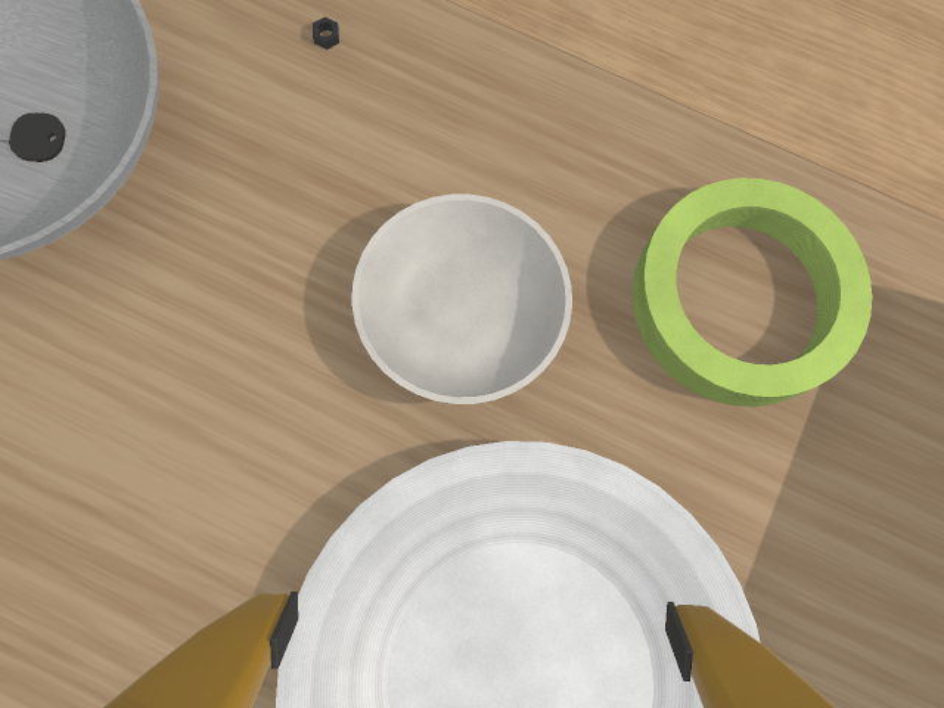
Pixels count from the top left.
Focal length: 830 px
[request] Determine the displacement, expressed in the gripper frame, that brings the fingertips to the roll of tape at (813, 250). Report lengths in centimetres.
[reply] Right: 15.4 cm, then up: 3.0 cm, then forward: 26.8 cm.
[request] what's the in-plane offset to the nut from the tool tip's line
Report lengths in centimetres.
[reply] Left: 8.5 cm, then up: 13.6 cm.
[request] displacement to the bowl at (462, 298), fingertip origin, gripper axes
Report lengths in centimetres.
[reply] Left: 1.2 cm, then up: 0.8 cm, then forward: 25.5 cm.
[request] please estimate depth for the plate at (506, 589)
Report lengths in centimetres.
[reply] 35.8 cm.
[request] how do i move the hand so it points straight at the key, left/right and up/down
Report lengths in centimetres.
[reply] Left: 21.7 cm, then up: 8.2 cm.
